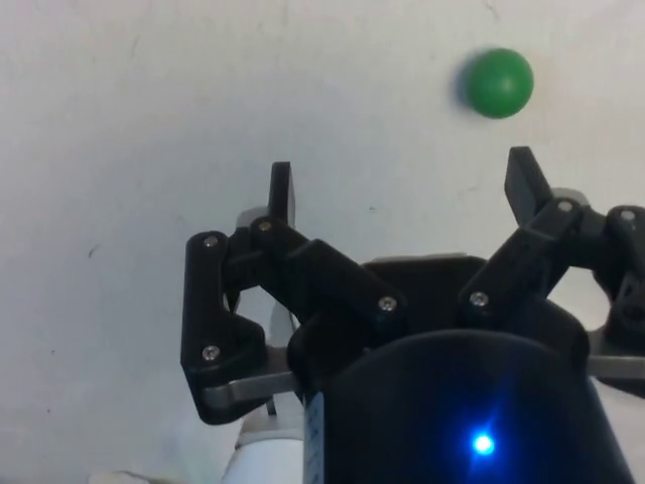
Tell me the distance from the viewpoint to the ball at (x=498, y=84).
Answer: 380mm
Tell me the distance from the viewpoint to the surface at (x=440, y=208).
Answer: 479mm
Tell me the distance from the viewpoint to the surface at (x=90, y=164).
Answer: 452mm
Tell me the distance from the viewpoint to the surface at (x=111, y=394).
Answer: 604mm
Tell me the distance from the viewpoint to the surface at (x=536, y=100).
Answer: 428mm
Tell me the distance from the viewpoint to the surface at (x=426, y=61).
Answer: 410mm
